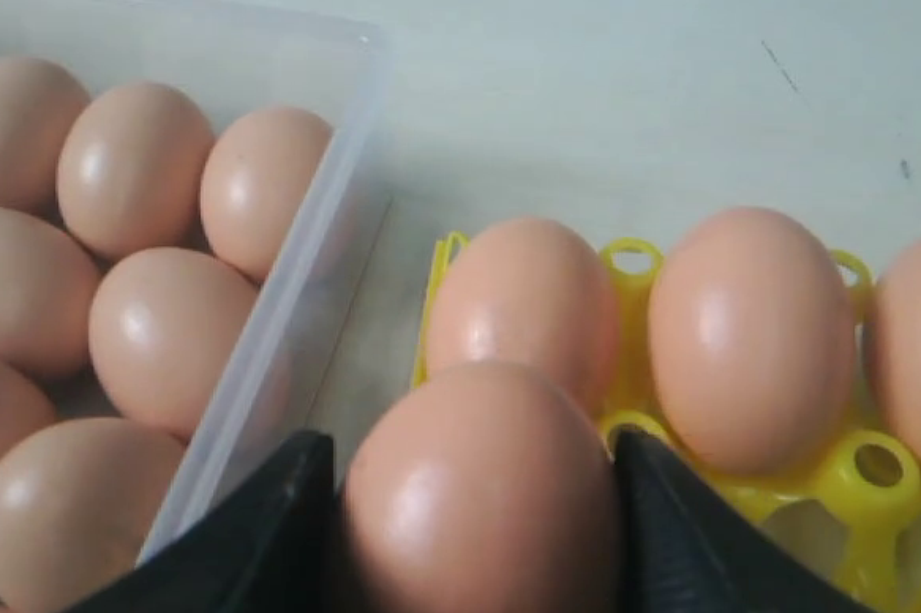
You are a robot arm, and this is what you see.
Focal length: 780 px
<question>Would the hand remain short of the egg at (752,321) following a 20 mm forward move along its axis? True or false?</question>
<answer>true</answer>
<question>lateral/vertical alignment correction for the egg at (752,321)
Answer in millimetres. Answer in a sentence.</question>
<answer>To face the egg at (752,321) head-on, the hand should translate 52 mm right and 14 mm up.</answer>
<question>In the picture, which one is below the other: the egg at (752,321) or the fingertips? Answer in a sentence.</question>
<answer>The fingertips appear below the egg at (752,321) in the picture.</answer>
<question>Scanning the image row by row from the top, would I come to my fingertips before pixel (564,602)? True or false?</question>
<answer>True.</answer>
